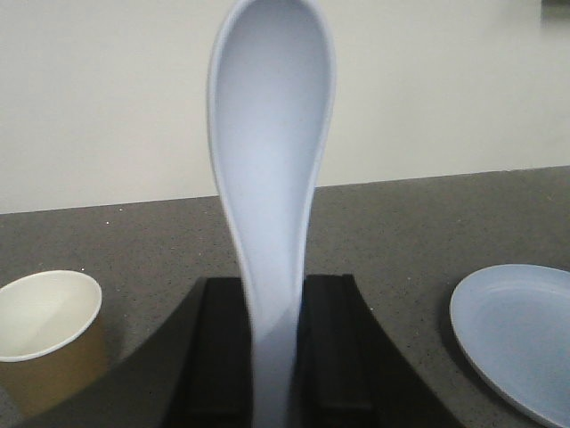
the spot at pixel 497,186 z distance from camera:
30.2 inches
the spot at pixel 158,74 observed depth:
24.7 inches
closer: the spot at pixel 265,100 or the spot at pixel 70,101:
the spot at pixel 265,100
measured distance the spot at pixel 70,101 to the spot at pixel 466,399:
23.8 inches
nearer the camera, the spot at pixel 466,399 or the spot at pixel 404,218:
the spot at pixel 466,399
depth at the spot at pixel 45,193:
26.9 inches
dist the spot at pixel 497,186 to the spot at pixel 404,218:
8.3 inches
